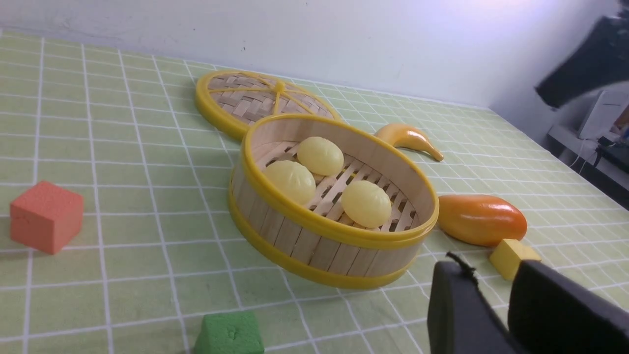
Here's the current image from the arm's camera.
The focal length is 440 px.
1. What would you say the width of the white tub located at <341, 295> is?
not visible
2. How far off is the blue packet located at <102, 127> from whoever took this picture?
no blue packet visible
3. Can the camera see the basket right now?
yes
